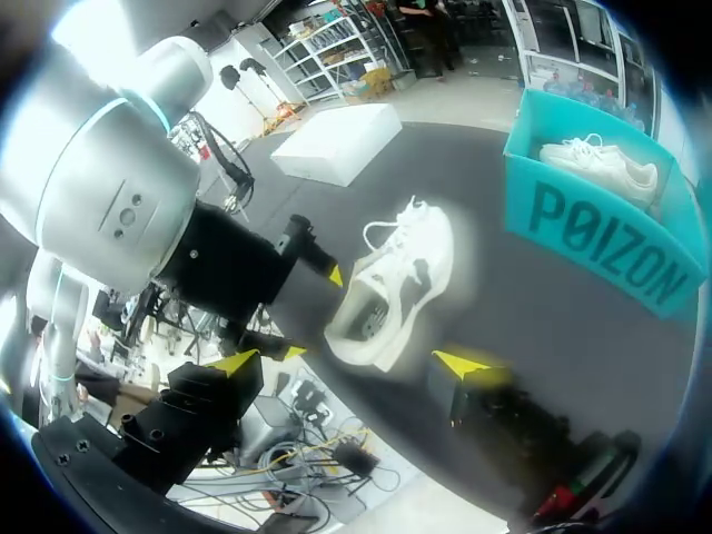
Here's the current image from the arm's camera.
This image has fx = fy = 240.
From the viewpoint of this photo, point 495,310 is 29.3 cm away.
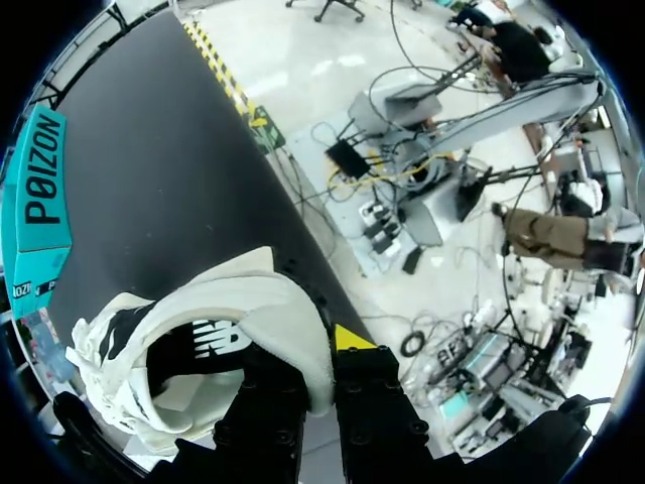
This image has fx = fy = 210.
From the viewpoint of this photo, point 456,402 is 120.8 cm away.
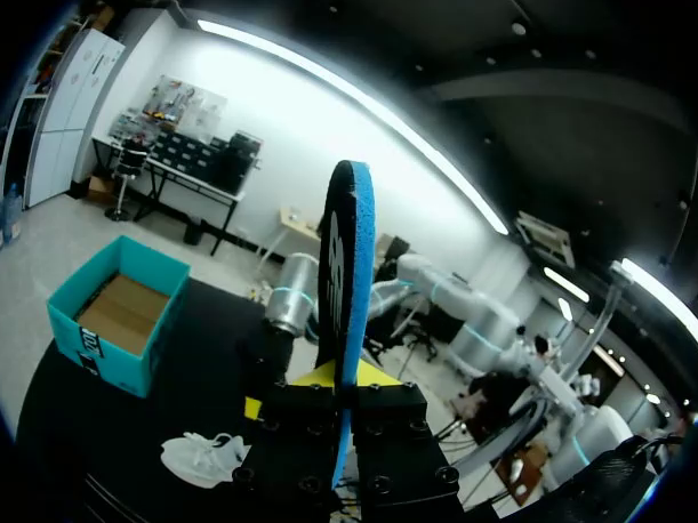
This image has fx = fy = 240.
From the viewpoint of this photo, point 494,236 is 443.1 cm away.
